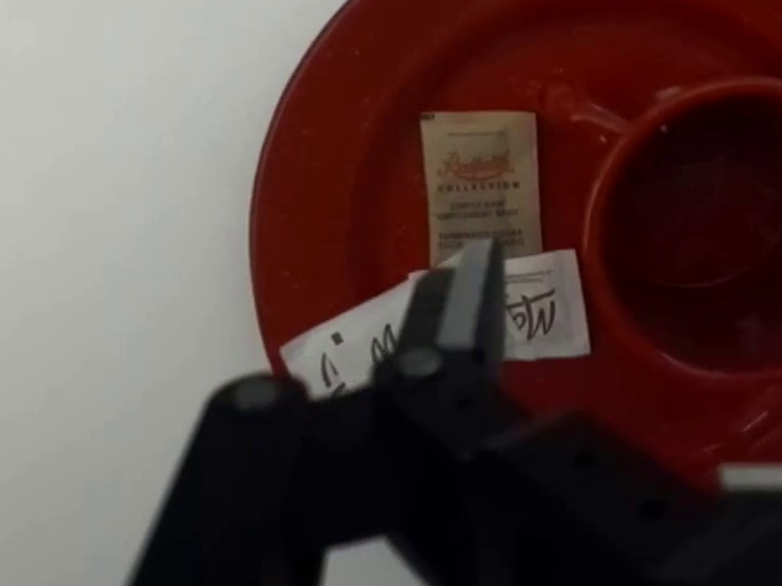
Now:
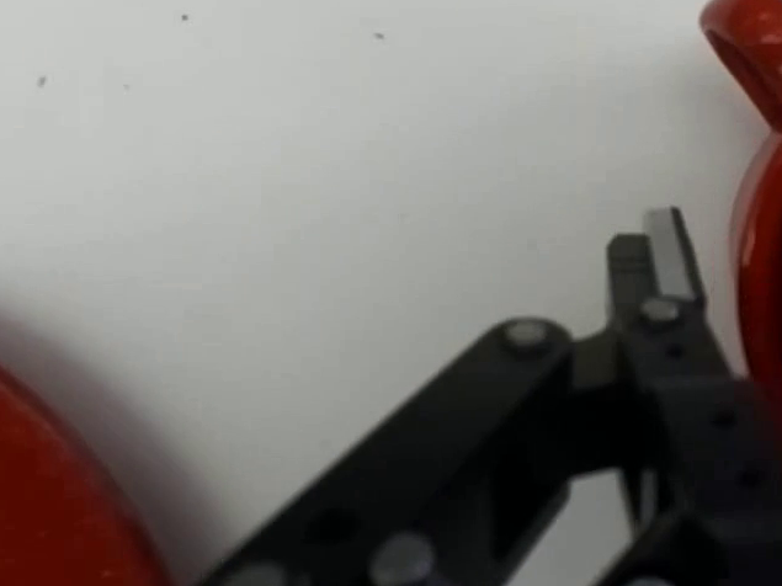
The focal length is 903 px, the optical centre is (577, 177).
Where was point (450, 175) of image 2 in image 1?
out of view
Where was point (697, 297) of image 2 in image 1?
on the gripper
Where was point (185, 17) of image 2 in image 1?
out of view
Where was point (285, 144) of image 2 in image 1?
out of view
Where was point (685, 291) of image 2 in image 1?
on the gripper
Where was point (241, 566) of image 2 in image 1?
on the gripper
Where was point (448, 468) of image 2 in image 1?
on the gripper
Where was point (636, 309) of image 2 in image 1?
on the gripper
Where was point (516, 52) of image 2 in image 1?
out of view
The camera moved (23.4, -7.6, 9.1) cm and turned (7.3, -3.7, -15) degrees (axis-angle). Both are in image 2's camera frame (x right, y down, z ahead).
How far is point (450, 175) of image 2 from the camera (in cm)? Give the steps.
Match in image 1: out of view, so can't triangulate
Estimated depth: about 23.2 cm
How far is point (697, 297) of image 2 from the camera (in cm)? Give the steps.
Match in image 1: it moves with the camera, so can't triangulate
Estimated depth: about 13.8 cm
